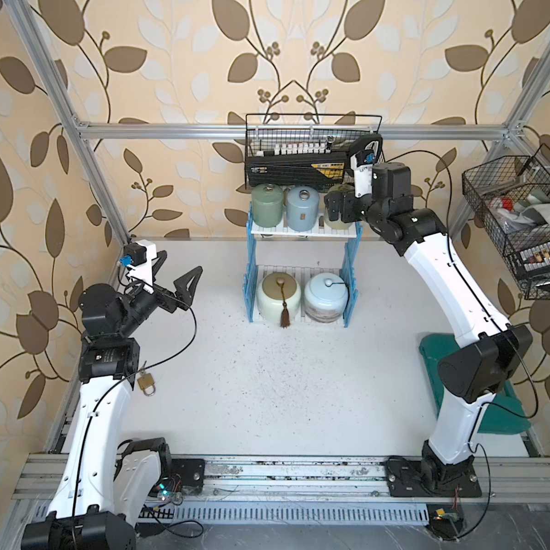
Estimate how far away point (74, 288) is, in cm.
97.0
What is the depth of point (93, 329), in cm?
52.3
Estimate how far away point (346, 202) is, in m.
0.717
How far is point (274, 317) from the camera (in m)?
0.959
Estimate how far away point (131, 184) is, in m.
1.093
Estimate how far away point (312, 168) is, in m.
0.830
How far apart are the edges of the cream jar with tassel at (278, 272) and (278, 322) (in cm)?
14.4
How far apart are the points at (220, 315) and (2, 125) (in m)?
0.684
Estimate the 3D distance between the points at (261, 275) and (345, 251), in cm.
28.0
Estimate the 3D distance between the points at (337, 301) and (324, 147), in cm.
40.5
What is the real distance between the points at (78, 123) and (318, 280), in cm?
78.4
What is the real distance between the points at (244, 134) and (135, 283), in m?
0.529
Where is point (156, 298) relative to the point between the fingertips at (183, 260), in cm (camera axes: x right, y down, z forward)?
-3.2, 7.3, -6.9
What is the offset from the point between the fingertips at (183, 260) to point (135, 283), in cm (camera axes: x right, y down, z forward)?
-5.4, 4.3, -11.3
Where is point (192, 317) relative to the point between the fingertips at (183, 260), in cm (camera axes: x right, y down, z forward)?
4.6, 10.1, -12.6
